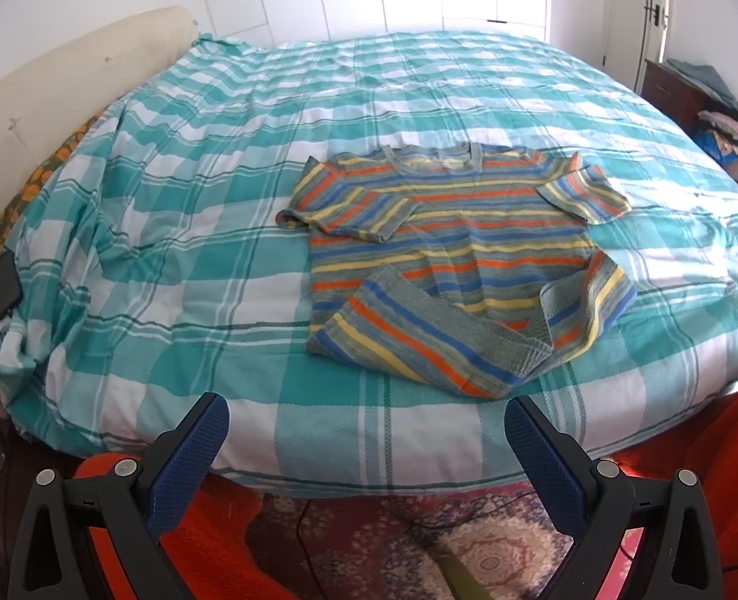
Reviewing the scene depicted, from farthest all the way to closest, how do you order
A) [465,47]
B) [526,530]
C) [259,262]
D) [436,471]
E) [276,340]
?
1. [465,47]
2. [526,530]
3. [259,262]
4. [276,340]
5. [436,471]

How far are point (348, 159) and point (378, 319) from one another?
341 millimetres

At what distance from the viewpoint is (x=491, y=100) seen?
63.5 cm

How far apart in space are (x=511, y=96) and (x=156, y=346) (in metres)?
0.873

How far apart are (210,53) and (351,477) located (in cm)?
157.2

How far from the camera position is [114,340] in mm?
338

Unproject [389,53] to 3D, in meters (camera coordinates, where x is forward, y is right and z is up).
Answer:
(0.987, 0.081, 0.919)

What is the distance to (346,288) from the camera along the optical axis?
35.8cm

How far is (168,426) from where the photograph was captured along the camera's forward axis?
0.867 feet

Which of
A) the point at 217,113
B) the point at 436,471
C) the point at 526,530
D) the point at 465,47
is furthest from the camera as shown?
the point at 465,47

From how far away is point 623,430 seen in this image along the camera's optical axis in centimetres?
22.9

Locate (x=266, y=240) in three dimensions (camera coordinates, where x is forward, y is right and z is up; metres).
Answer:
(0.433, -0.140, 0.082)

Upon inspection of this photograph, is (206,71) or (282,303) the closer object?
(282,303)

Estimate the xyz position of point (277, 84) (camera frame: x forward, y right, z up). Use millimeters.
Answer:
(877, -293, 692)

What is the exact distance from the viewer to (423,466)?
0.245 metres

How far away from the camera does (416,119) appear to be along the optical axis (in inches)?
23.75

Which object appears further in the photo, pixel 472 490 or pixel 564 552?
pixel 564 552

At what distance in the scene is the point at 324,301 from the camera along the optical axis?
0.352m

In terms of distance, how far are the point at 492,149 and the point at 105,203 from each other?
72.1cm

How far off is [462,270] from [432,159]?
0.262 metres

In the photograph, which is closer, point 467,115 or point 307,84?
point 467,115

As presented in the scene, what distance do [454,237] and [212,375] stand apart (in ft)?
1.022

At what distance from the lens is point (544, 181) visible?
0.445m
